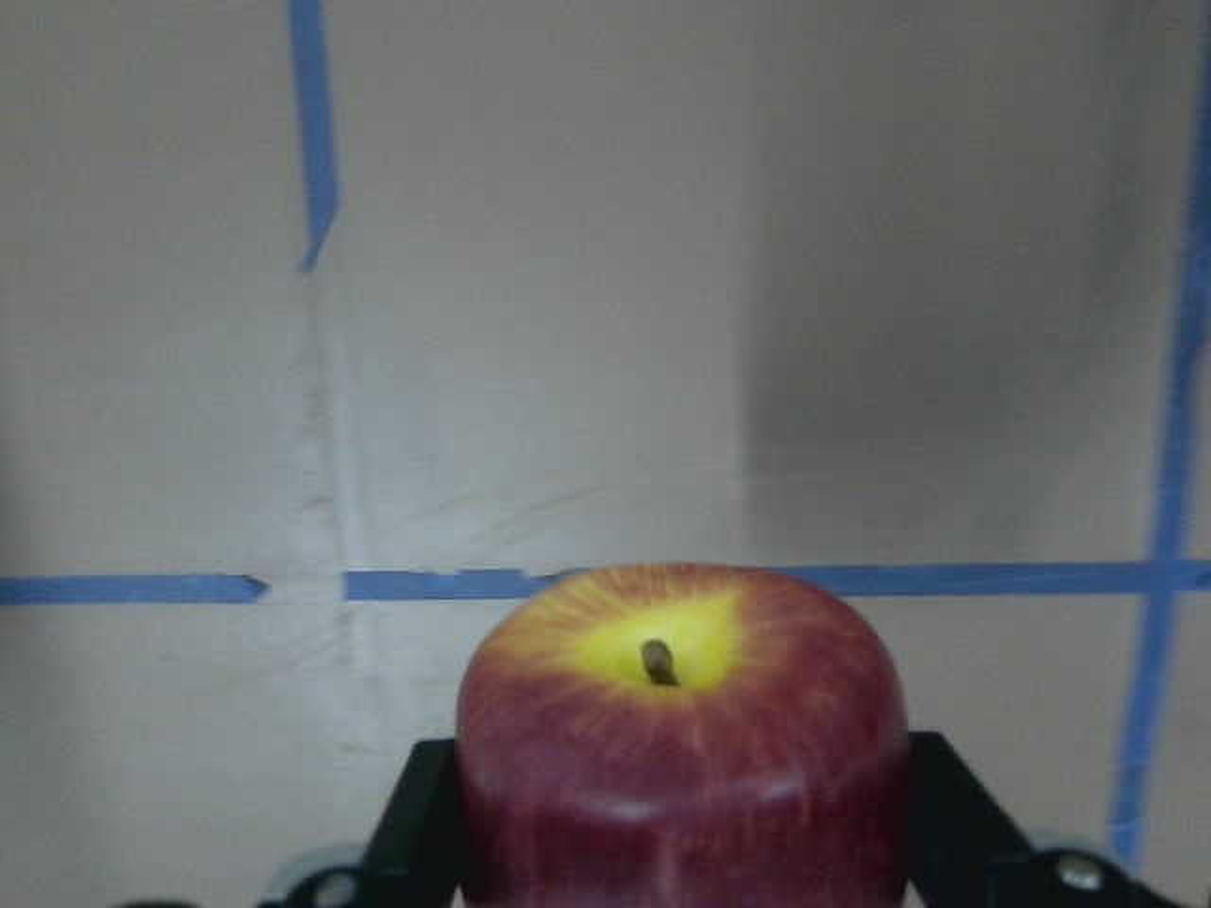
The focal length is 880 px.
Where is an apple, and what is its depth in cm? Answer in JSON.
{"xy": [684, 733], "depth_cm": 12.2}
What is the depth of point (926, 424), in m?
0.249
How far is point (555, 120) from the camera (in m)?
0.239
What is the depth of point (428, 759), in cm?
14.2
